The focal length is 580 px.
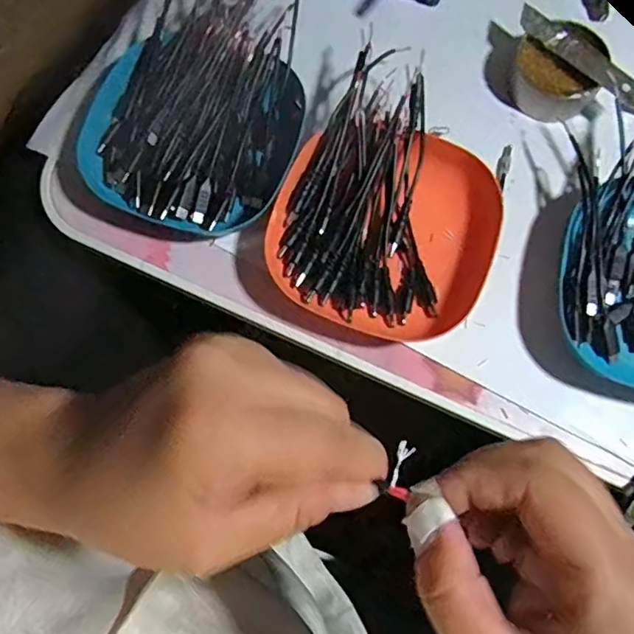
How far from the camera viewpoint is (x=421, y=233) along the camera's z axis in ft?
1.26

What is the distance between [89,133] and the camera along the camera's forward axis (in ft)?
1.27

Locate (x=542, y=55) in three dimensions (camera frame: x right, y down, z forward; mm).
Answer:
(157, -181, 399)

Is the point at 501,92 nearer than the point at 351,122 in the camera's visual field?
No

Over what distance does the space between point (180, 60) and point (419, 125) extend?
0.17m

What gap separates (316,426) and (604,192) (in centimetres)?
28.6

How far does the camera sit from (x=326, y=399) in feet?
0.65

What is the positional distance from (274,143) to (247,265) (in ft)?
0.29

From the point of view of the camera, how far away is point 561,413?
360mm

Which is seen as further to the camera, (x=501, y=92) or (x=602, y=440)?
(x=501, y=92)

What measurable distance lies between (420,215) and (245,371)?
239mm

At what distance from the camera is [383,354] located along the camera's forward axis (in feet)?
1.22

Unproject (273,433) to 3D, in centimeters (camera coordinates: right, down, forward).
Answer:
(-1.3, 3.5, 17.4)

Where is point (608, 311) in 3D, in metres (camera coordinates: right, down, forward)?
(0.186, -0.004, 0.367)

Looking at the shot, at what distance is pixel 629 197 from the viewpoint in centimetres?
36.3

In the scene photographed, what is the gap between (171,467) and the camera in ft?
0.53

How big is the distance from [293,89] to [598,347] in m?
0.26

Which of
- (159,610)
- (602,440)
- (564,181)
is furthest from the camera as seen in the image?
(564,181)

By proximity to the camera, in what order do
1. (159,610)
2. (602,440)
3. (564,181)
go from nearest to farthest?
(159,610) < (602,440) < (564,181)

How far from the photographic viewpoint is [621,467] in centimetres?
35.2

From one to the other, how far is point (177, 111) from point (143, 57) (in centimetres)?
5.0

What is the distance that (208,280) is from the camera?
0.39 m
